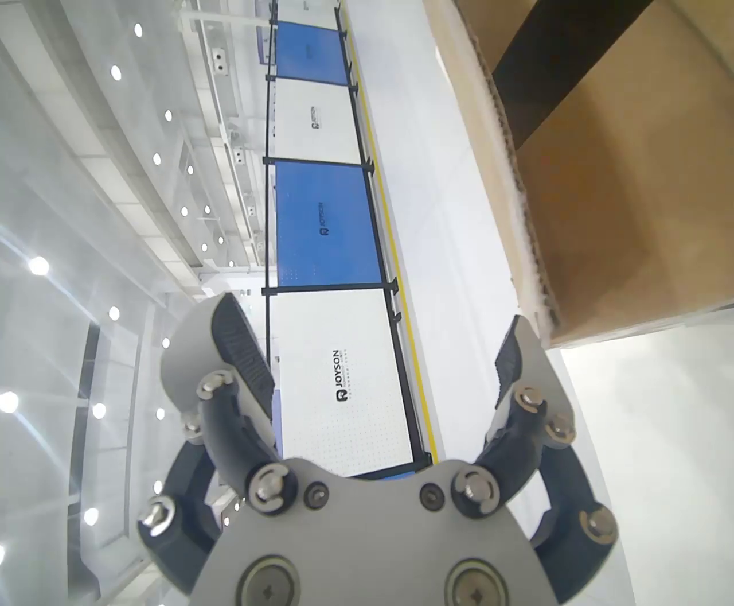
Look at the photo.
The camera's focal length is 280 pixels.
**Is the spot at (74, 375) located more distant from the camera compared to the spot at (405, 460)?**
yep

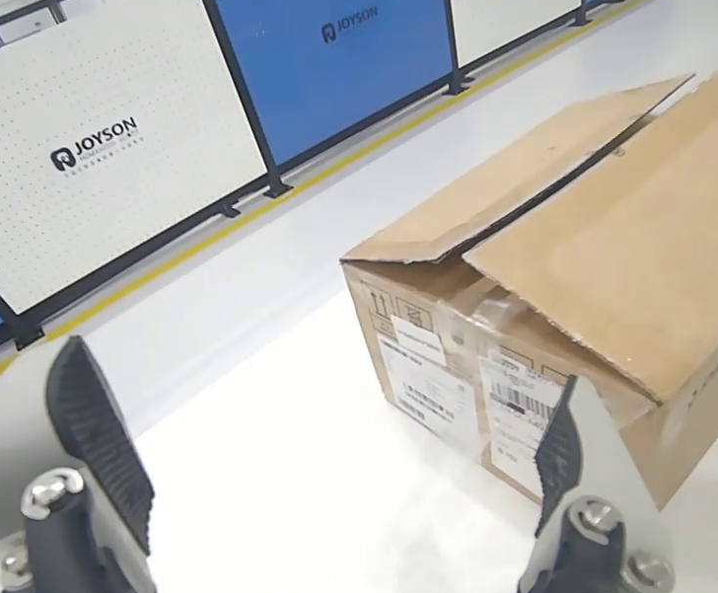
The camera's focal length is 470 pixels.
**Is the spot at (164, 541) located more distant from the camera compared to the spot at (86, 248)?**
nope

